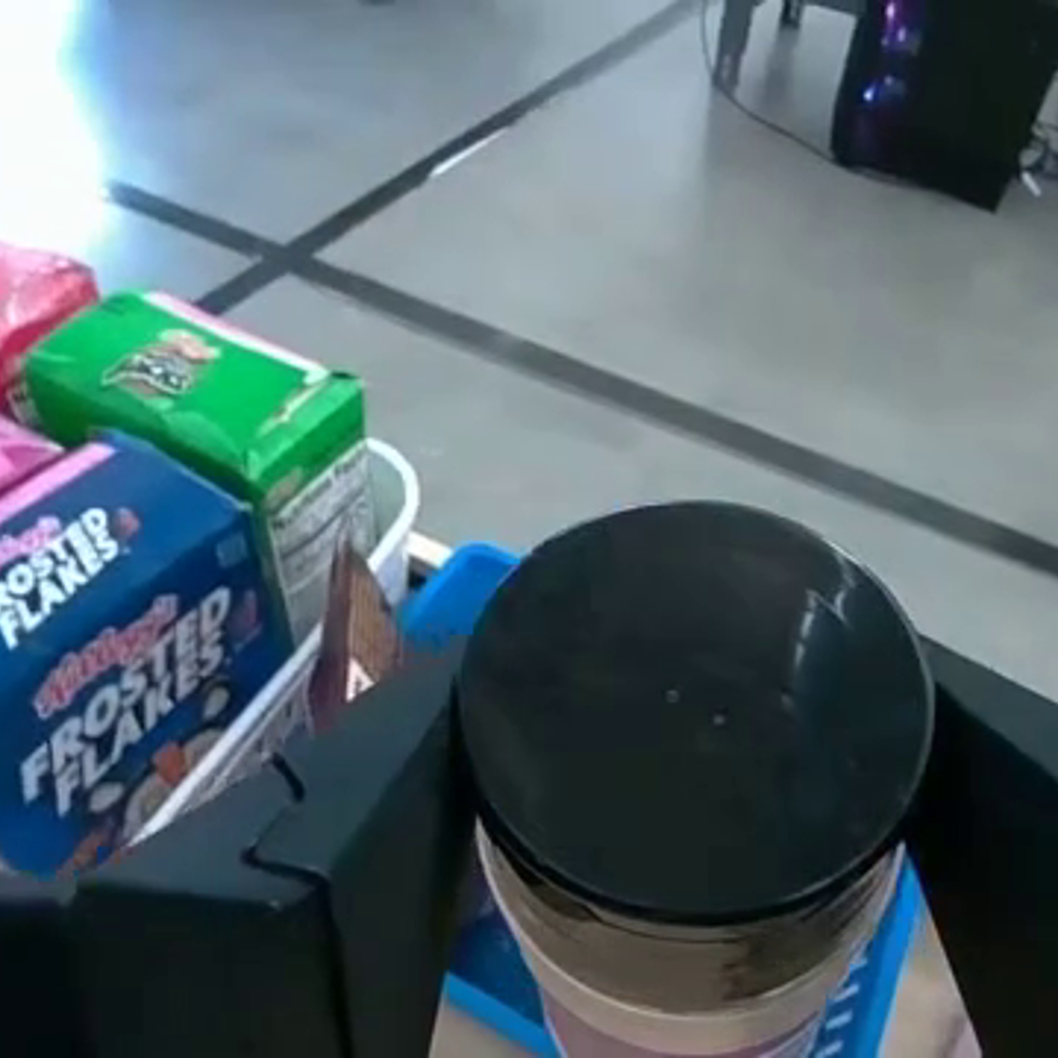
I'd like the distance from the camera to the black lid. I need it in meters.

The depth is 0.086 metres.

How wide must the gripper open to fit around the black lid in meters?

0.042 metres wide.

